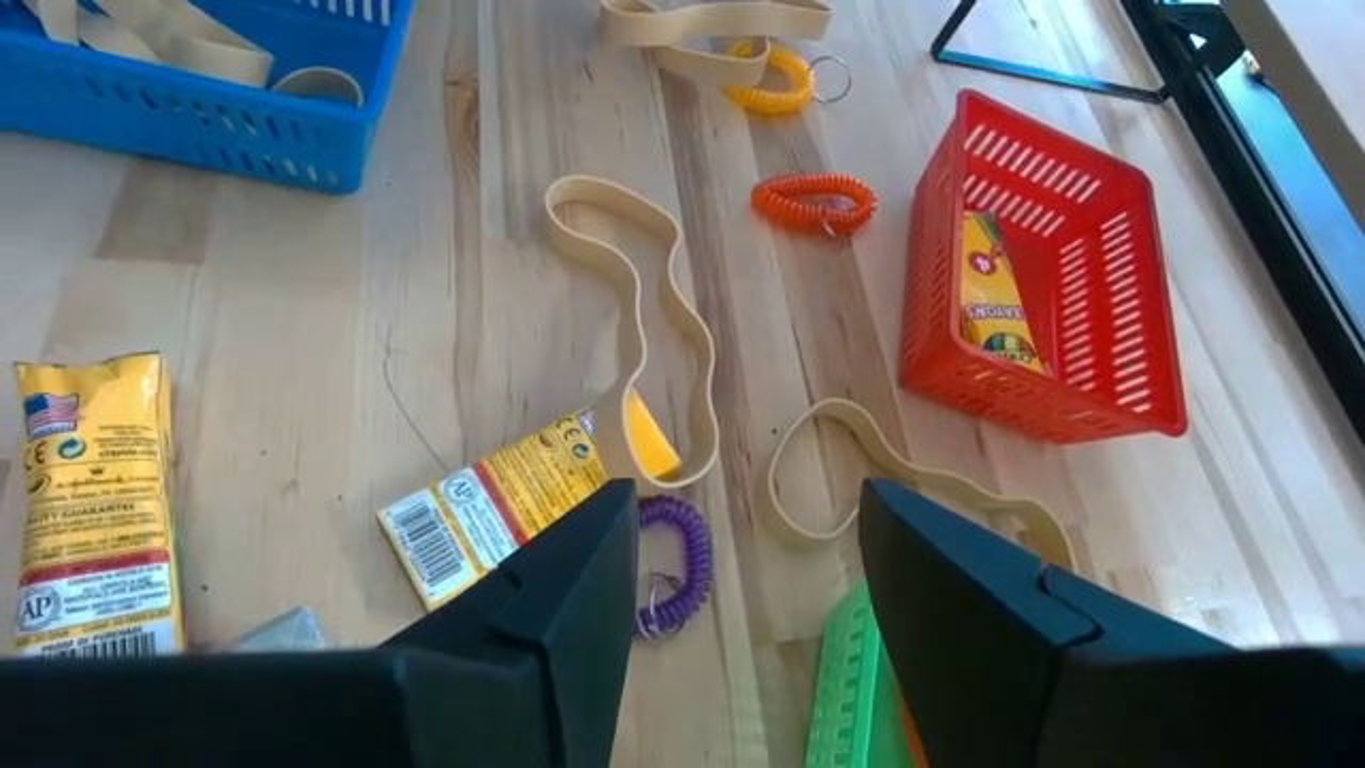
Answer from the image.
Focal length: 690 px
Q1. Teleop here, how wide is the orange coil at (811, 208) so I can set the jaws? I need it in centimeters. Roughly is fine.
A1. 3 centimeters or so.

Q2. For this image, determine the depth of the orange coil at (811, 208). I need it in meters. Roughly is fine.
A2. Maybe 0.33 meters.

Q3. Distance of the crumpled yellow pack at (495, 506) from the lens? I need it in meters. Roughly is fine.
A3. That's 0.22 meters.

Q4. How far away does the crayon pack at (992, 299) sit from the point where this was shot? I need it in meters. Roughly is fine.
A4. 0.33 meters.

